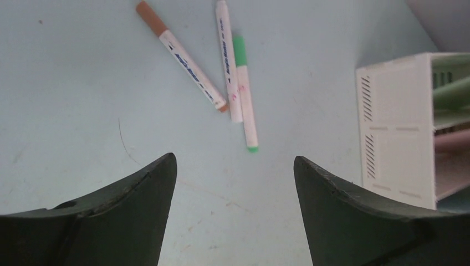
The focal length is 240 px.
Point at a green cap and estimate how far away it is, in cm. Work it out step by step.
Position in the image: (239, 41)
Endpoints: (237, 36), (241, 65)
Apparent span = sqrt((241 - 237)^2 + (65 - 36)^2) = 29 px
True span ≈ 3.1 cm
Distance from the camera = focal length * true span / apparent span = 240 * 3.1 / 29 = 25.7 cm
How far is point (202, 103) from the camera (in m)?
0.241
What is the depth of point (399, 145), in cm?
28.9
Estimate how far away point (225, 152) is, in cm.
25.4
